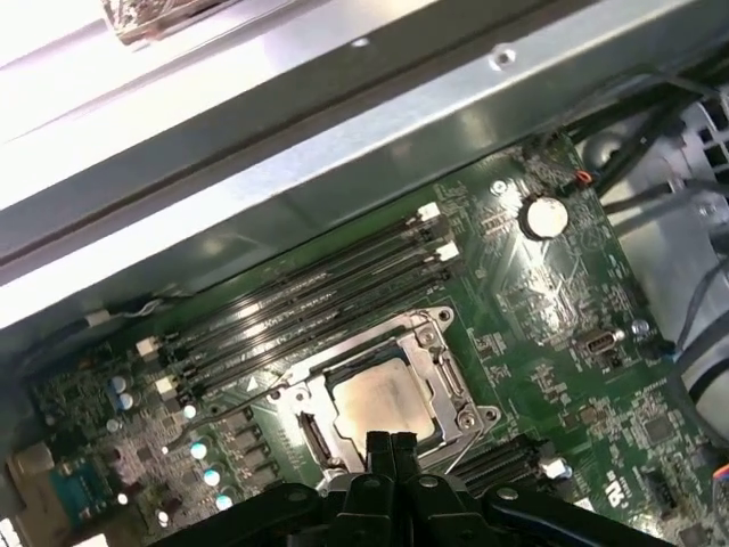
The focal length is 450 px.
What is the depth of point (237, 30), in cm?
25.5
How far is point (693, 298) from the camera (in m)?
0.24
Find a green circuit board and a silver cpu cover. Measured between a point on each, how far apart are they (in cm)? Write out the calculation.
Green circuit board: pixel (527, 296), depth: about 22.8 cm
Silver cpu cover: pixel (391, 378), depth: about 22.0 cm
Gap across the image: about 8.0 cm
Depth gap = 22.8 - 22.0 = 0.8 cm
Total distance = sqrt(gap across the image^2 + depth gap^2) = sqrt(8.0^2 + 0.8^2) = 8.0 cm
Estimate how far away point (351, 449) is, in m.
0.22
